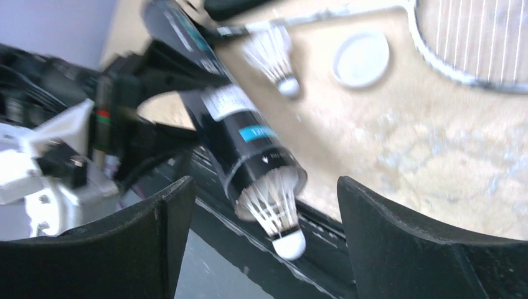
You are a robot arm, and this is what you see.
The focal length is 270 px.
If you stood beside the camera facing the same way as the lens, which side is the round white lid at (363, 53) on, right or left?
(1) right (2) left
(1) right
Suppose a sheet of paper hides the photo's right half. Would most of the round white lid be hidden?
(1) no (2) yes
(2) yes
